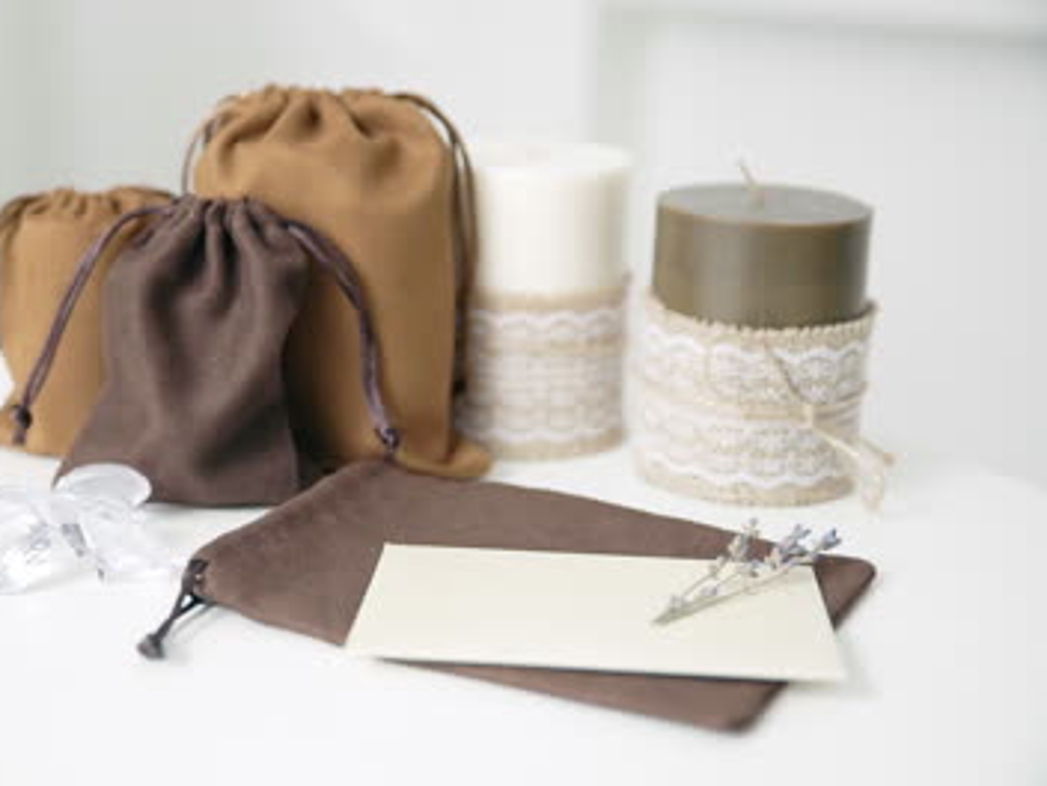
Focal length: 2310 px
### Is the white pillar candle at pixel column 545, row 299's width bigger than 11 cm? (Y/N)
N

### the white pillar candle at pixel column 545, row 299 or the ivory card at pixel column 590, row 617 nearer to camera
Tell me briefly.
Should be the ivory card.

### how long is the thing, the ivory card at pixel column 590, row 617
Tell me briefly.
around 15.6 cm

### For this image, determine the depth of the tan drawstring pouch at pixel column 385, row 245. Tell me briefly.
87.5 cm.

